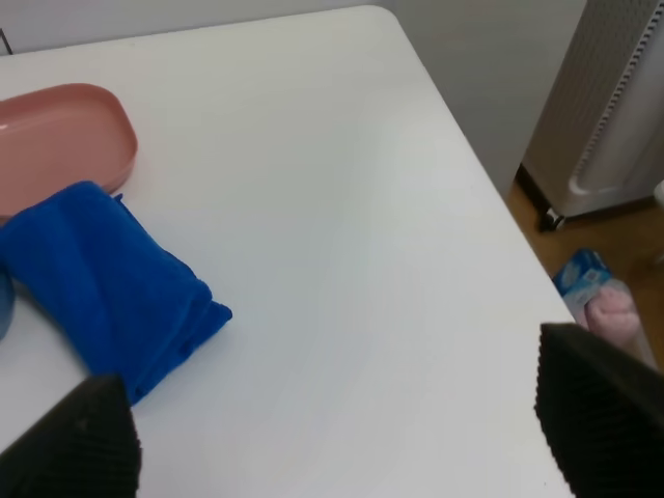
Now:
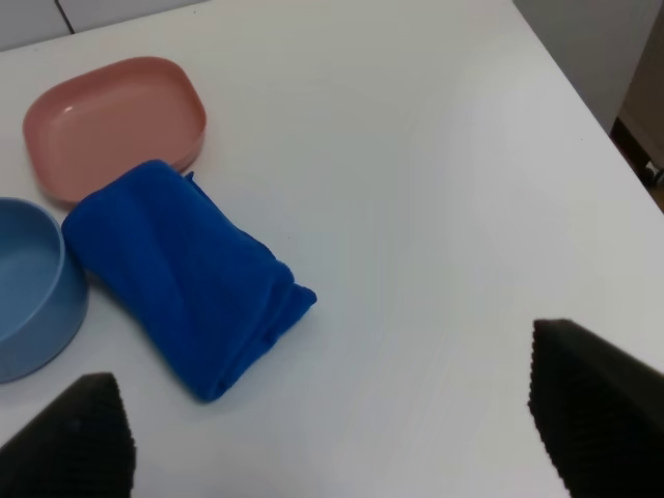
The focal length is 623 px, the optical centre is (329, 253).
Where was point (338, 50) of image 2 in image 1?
[266, 91]
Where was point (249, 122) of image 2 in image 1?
[179, 151]
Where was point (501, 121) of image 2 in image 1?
[406, 165]
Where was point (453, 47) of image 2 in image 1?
[369, 96]
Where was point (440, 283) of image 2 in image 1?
[345, 305]
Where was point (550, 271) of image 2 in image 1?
[439, 297]
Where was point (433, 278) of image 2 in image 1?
[339, 300]
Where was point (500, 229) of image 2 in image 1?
[400, 260]
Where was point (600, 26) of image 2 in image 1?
[502, 85]
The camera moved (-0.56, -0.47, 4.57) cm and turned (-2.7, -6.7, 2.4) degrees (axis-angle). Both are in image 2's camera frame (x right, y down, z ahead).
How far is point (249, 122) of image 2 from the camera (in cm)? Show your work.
In image 1: (179, 151)
Lens distortion: small
With the camera's turn undone = (179, 151) rotated by (2.7, 6.7, -2.4) degrees = (249, 128)
Shift in y = 128 − 122 = 6 px, too small to triangulate
Estimated depth ≈ 50.2 cm
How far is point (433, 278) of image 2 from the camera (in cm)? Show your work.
In image 1: (339, 300)
Lens distortion: small
With the camera's turn undone = (339, 300) rotated by (2.7, 6.7, -2.4) degrees = (414, 269)
Shift in x = 414 − 433 = -19 px
Pixels from centre = 414 − 329 = 85 px
Depth = (focal length × move right − pixels from centre × move ahead) ÷ shift = (623 × (-0.56) − 85 × 4.57) ÷ (-19) = (-348.88 − 388.45) ÷ (-19) = -737.33 ÷ (-19) = 38.8 cm
